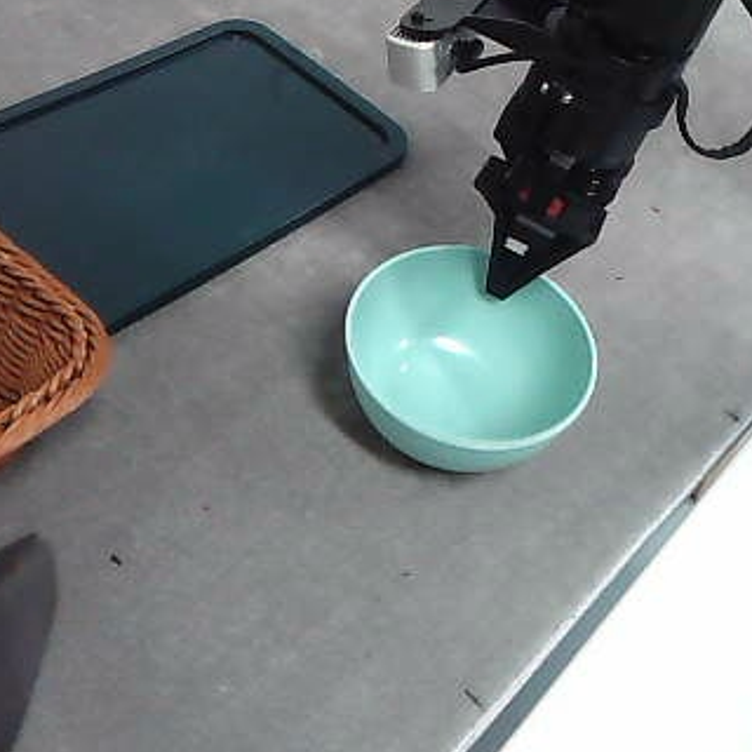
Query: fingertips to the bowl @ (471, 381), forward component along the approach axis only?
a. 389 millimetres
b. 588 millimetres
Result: a.
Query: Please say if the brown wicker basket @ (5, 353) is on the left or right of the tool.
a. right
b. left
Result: b.
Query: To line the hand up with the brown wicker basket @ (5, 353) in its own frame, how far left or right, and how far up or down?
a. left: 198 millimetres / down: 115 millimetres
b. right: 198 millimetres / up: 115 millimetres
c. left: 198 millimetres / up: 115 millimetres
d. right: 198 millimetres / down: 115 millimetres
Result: a.
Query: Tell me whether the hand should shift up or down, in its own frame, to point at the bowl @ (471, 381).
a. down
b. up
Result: a.
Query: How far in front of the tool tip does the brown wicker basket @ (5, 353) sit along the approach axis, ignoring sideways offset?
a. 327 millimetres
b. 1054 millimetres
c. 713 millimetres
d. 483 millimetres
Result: a.
